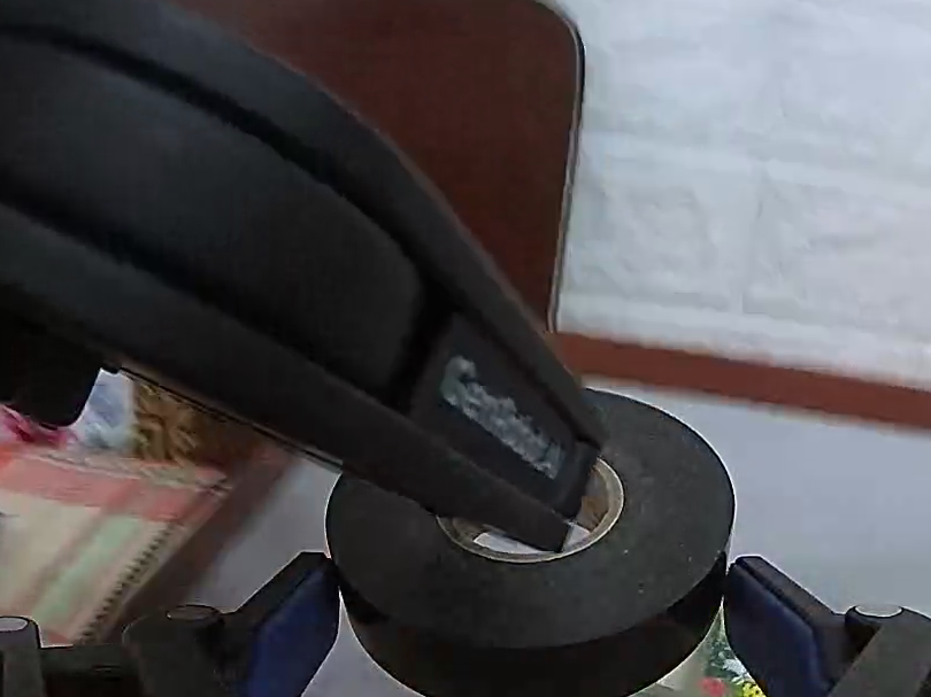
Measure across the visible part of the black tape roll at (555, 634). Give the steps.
Real size: about 5.8 cm
Edge pixels: (355, 631), (732, 500)
Size in pixels = sqrt((732 - 355)^2 + (631 - 500)^2) = 399 px
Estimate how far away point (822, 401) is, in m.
0.253
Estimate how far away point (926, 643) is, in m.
0.082
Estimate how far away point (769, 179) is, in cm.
35.7
